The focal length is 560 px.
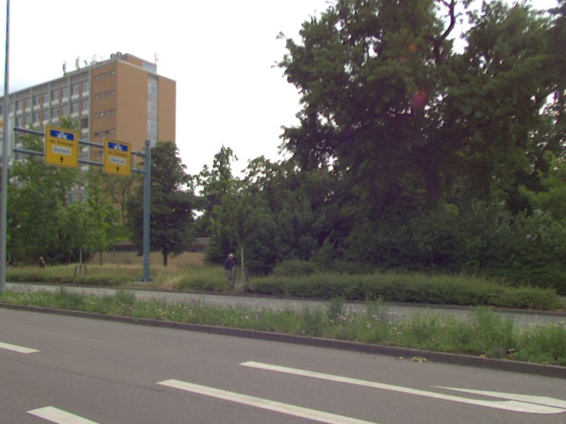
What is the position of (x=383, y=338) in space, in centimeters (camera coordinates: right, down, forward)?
(149, 183, 835)

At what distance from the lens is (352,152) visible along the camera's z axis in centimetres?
2785

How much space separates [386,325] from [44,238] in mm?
51474

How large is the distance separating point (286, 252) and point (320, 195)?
1214 centimetres

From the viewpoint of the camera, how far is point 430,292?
62.6 feet

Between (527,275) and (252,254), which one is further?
(252,254)

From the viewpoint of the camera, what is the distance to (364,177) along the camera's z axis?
28.1 m

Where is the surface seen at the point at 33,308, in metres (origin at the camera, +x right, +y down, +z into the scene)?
(-6.70, 2.51, 14.76)

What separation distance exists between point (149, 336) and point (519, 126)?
2042 cm

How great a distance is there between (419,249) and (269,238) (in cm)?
1140

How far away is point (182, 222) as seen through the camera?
48.6 m

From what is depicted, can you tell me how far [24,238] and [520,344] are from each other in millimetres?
56256

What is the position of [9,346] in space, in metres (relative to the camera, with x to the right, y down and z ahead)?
(-4.52, 2.16, 9.03)

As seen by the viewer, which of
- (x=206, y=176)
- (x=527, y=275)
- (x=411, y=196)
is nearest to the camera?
(x=527, y=275)

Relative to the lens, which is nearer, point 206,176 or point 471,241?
point 471,241

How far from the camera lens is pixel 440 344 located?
306 inches

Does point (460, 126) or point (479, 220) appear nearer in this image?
point (479, 220)

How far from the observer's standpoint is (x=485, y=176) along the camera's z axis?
31.4 metres

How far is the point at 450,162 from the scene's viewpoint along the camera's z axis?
3138 centimetres

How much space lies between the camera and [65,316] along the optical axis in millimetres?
13514

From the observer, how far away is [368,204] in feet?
130

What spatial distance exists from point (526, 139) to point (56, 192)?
4882cm

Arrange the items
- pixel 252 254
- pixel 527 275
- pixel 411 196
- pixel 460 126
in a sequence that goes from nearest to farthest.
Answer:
1. pixel 527 275
2. pixel 460 126
3. pixel 252 254
4. pixel 411 196
